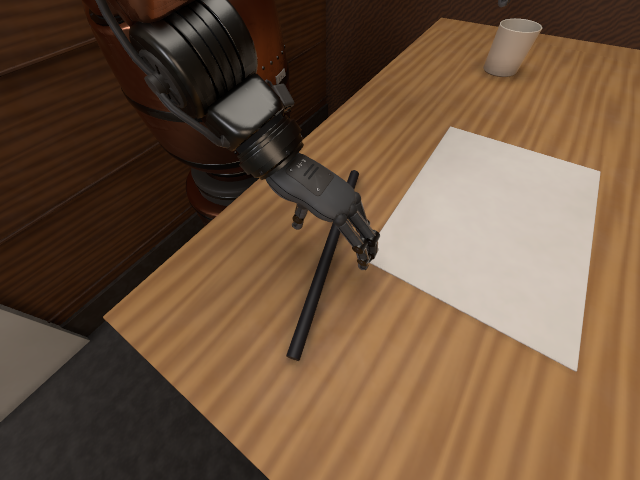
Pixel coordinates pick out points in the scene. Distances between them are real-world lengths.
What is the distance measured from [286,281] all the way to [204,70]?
0.24 metres

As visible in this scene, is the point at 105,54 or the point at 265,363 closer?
the point at 265,363

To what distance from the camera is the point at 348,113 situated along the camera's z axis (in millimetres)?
564

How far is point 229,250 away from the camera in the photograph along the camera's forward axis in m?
0.37

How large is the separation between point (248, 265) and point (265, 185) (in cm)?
15.3

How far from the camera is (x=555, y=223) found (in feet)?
1.25

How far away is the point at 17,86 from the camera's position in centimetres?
65.8

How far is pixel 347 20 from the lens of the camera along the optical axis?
4.648ft

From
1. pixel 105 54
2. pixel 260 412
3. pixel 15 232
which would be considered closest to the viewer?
pixel 260 412

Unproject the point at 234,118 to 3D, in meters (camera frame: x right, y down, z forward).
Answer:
(-0.068, -0.096, 0.210)

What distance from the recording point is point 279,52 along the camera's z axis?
0.58m

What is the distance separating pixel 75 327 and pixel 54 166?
643 mm

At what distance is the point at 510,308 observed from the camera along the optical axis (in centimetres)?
31.1

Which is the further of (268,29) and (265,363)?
(268,29)

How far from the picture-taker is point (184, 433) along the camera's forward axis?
909 millimetres

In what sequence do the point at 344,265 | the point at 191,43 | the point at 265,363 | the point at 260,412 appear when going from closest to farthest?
the point at 191,43
the point at 260,412
the point at 265,363
the point at 344,265

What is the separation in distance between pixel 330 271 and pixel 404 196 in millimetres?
176

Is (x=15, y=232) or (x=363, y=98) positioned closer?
(x=363, y=98)

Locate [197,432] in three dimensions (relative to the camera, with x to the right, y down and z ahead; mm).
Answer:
(-420, 660, 909)

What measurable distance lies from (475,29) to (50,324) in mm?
1733

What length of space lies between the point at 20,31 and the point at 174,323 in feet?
2.80

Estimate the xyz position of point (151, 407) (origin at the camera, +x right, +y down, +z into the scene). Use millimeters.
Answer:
(-607, 603, 955)

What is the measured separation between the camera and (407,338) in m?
0.30
